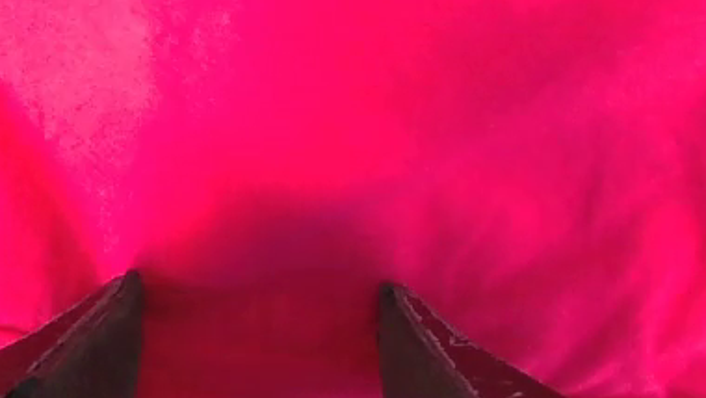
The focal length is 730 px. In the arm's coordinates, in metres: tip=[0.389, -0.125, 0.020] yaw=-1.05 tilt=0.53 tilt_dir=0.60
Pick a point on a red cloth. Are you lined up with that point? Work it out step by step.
Red cloth: at (509, 38)
Where the gripper would land: (259, 288)
Gap right in the picture ≈ 0.046 m
Gap up in the picture ≈ 0.052 m
Picture right, in the arm's axes = (cos(yaw), sin(yaw)) = (cos(-1.05), sin(-1.05)) = (0.498, -0.867)
Picture up, in the arm's axes = (-sin(yaw), cos(yaw)) = (0.867, 0.498)
Move = gap right × picture right + gap up × picture up = 0.046 × (0.498, -0.867) + 0.052 × (0.867, 0.498) = (0.068, -0.014) m
Target = tip + move = (0.389, -0.125) + (0.068, -0.014) = (0.457, -0.139) m
Length of the move = √(0.068² + (-0.014)²) = 0.069 m
Lined up (within 0.02 m)? 0.069 ≥ 0.02, so no
